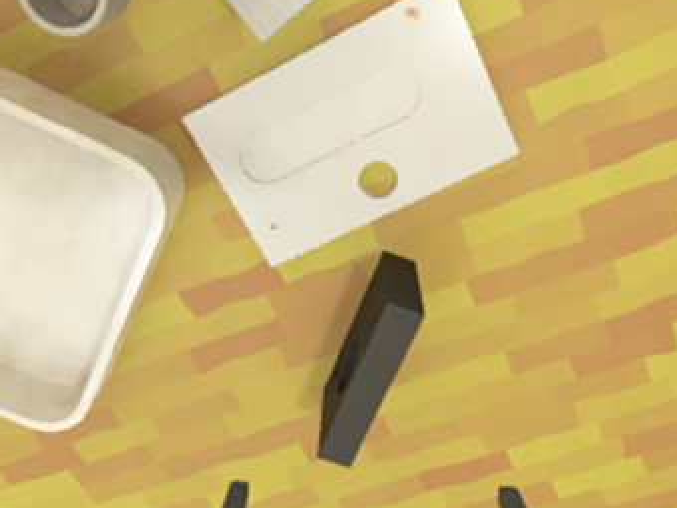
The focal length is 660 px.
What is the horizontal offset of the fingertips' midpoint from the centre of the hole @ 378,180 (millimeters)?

about 20 millimetres

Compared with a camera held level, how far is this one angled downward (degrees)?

about 66 deg

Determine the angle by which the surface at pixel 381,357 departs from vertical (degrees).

about 90 deg

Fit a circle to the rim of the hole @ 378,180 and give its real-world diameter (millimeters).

about 28 millimetres

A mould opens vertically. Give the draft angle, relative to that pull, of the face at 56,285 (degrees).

about 90 deg

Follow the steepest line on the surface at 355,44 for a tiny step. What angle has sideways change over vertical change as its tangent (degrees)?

about 90 deg

